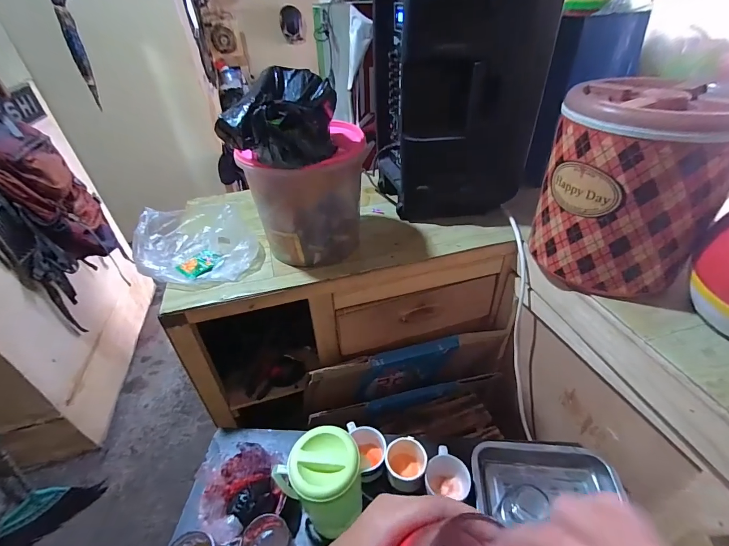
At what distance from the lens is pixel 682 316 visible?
61.0 cm

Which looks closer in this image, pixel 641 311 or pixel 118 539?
pixel 641 311

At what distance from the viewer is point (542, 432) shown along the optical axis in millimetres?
915

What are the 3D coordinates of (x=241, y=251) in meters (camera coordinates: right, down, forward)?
(-0.266, -0.046, 0.769)

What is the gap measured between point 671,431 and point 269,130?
2.548ft

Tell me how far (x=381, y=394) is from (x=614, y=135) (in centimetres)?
77.5

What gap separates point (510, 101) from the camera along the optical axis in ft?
2.436

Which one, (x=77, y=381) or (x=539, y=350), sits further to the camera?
(x=77, y=381)

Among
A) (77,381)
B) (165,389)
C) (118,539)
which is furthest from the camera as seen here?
(165,389)

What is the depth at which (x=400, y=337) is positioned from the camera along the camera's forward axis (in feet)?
2.898

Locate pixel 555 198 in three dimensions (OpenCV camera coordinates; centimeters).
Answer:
(35.2, -13.6, 65.5)

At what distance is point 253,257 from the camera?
797 millimetres

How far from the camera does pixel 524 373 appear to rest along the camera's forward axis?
0.920 meters

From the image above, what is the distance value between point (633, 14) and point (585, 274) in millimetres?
759

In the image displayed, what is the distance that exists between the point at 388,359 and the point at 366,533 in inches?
23.61

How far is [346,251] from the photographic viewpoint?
0.796m

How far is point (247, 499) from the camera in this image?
2.145 feet

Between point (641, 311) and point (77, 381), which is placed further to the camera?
point (77, 381)

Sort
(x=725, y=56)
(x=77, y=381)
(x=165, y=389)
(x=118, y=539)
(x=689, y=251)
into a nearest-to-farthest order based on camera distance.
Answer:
1. (x=689, y=251)
2. (x=725, y=56)
3. (x=118, y=539)
4. (x=77, y=381)
5. (x=165, y=389)

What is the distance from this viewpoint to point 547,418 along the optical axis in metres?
0.889

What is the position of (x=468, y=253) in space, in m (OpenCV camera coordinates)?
(0.243, -0.046, 0.834)

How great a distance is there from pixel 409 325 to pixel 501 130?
48.6 cm

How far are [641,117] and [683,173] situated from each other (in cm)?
10.3
